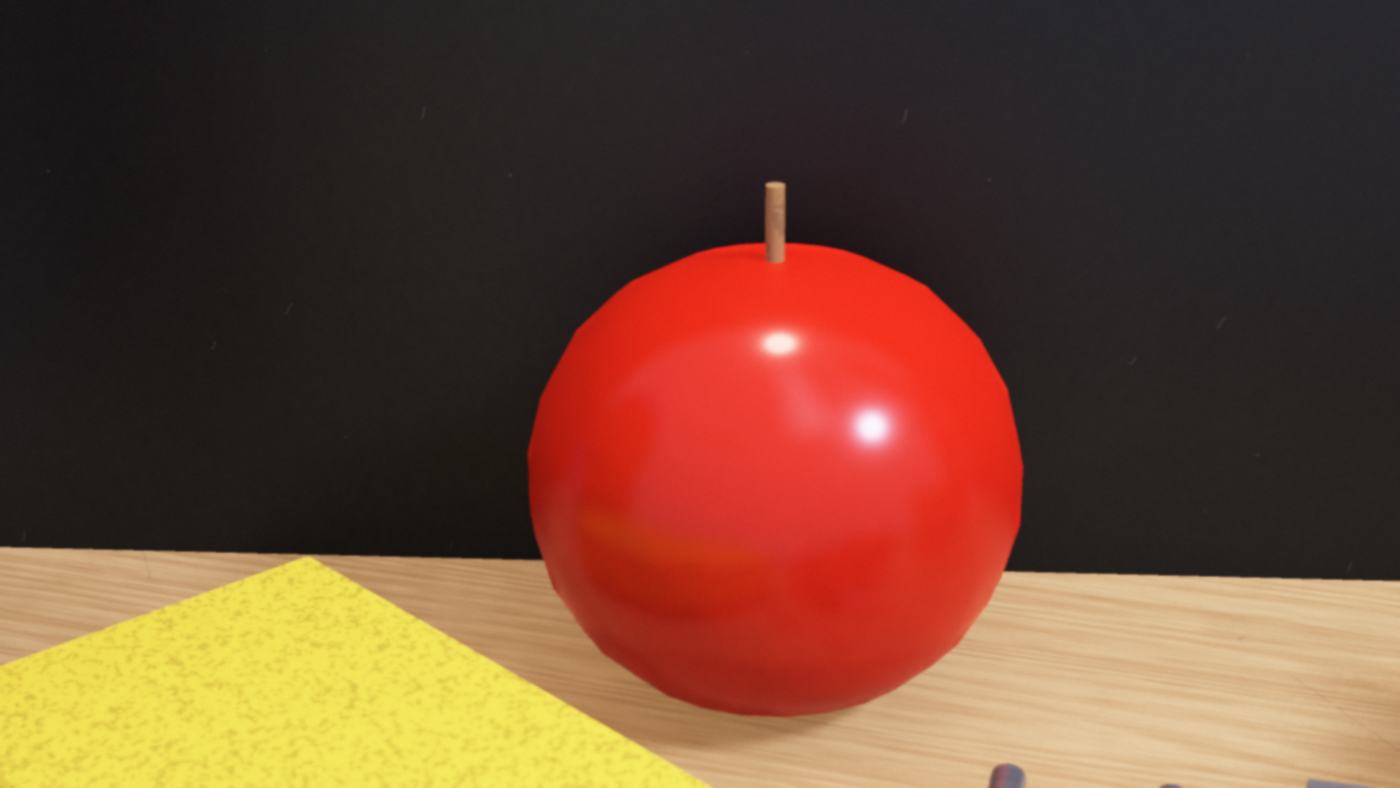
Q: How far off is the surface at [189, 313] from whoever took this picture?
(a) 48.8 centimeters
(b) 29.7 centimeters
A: b
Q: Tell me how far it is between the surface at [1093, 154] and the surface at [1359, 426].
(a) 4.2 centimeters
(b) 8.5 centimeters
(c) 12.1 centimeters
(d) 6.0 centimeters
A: d
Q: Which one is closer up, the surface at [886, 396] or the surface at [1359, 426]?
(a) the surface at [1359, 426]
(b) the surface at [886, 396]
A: b
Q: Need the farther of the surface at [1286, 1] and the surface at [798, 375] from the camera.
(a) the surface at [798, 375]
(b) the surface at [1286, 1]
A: b
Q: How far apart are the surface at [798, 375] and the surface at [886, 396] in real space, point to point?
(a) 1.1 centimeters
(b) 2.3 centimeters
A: a
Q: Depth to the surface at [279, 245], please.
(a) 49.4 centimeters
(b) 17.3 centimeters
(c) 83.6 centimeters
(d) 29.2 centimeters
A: d
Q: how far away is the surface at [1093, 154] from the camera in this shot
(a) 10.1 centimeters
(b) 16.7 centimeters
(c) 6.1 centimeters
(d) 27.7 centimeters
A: d
